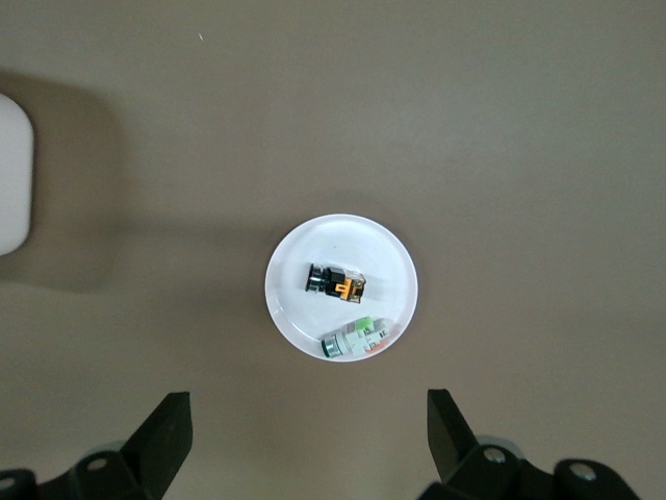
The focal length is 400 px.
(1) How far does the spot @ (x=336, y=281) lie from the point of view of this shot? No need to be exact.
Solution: 18 inches.
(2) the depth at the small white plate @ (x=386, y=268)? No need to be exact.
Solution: 19 inches.
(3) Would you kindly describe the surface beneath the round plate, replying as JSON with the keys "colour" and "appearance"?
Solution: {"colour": "greyish-brown", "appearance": "plain and smooth"}
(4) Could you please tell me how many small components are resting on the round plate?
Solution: There are two small components on the plate.
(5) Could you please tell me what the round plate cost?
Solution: Sorry, the photo can't show that.
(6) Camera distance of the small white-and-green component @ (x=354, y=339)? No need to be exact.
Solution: 19 inches.
